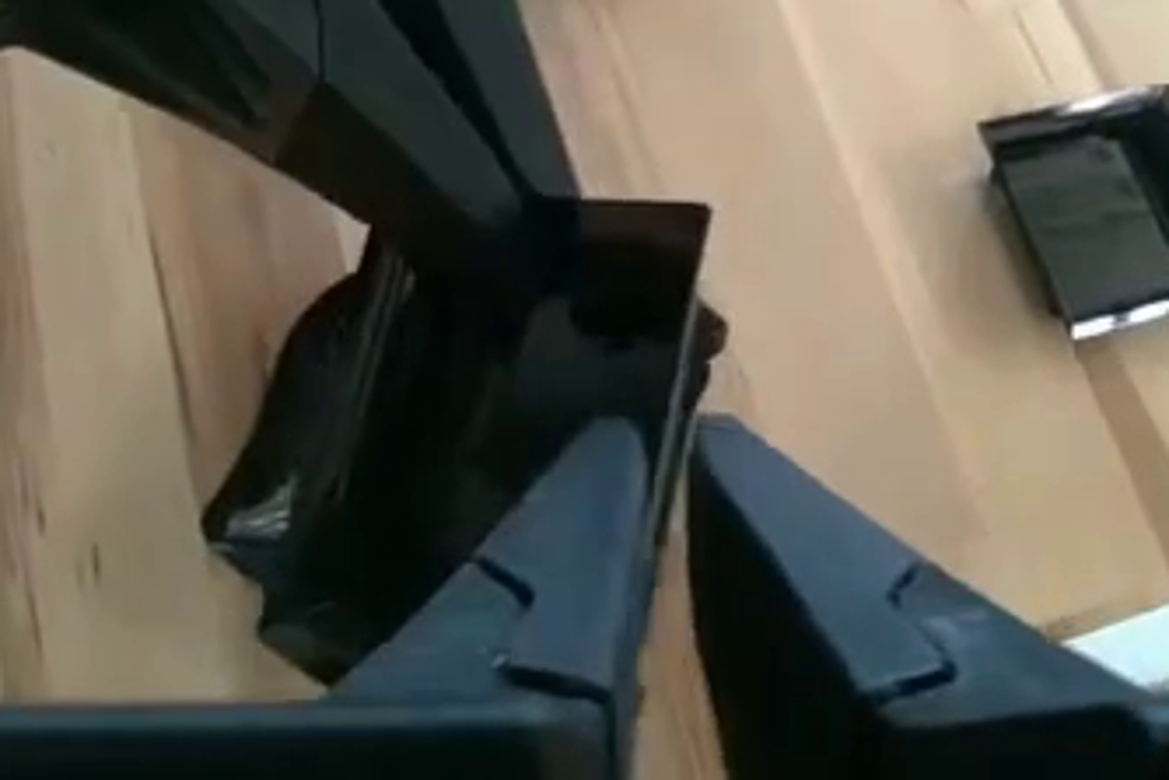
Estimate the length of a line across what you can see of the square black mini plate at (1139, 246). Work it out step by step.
Real size: about 6.3 cm
Edge pixels: (1072, 103), (1168, 313)
Size in the image = sqrt((1168 - 1072)^2 + (313 - 103)^2) = 231 px
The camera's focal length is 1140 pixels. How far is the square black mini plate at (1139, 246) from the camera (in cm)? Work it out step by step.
Distance from the camera = focal length * real size / size in the image = 1140 * 6.3 / 231 = 31.1 cm
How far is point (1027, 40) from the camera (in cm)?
33.4
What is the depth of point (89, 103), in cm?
28.3
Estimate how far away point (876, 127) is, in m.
0.315
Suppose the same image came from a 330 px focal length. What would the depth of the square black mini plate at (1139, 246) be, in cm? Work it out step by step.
Distance from the camera = focal length * real size / size in the image = 330 * 6.3 / 231 = 9.0 cm
